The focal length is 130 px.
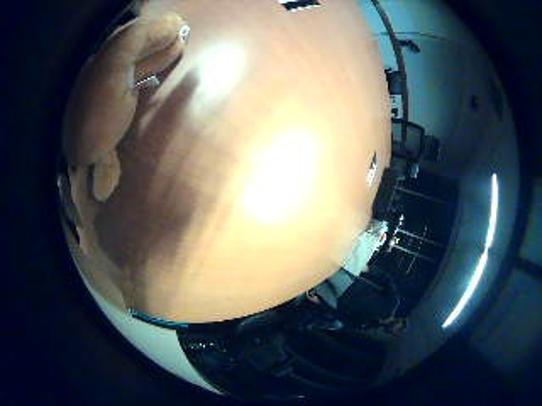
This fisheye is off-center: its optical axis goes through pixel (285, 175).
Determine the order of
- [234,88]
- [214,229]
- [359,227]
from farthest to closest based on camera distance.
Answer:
1. [359,227]
2. [214,229]
3. [234,88]

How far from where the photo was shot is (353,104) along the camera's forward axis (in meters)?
0.294

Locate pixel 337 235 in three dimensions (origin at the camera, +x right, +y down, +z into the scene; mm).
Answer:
(218, 265, 471)

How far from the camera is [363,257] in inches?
31.01

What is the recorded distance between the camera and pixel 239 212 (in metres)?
0.154

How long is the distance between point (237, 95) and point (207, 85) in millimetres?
34

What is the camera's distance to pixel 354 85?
28.6cm

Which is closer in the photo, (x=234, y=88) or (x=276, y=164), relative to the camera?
(x=234, y=88)

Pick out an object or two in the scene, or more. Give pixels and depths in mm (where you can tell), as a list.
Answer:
- long ceiling light [481,266]
- wooden table [271,170]: 172 mm

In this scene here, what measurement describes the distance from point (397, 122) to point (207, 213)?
176.1 cm

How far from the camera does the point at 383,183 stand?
91.6 centimetres

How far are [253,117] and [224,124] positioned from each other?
34 mm

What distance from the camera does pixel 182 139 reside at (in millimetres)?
94

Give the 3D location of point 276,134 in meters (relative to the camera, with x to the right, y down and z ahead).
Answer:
(-0.012, -0.051, 0.163)

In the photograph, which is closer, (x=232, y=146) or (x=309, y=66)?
(x=232, y=146)

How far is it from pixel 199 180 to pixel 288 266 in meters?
0.298

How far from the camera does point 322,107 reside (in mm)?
212

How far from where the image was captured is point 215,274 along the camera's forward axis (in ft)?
0.475
